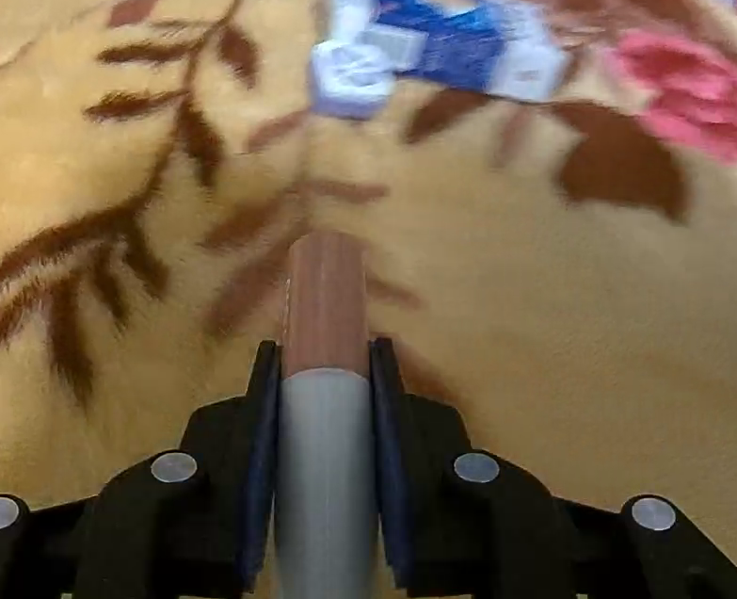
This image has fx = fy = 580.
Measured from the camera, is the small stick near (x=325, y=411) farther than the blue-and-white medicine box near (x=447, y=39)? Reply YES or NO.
NO

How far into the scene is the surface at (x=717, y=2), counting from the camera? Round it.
Approx. 19 inches

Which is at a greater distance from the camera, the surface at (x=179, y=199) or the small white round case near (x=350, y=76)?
The small white round case near (x=350, y=76)

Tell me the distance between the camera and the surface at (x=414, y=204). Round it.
Approx. 9 inches

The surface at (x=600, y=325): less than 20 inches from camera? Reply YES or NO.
YES

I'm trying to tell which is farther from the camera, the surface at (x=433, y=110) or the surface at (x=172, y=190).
The surface at (x=433, y=110)

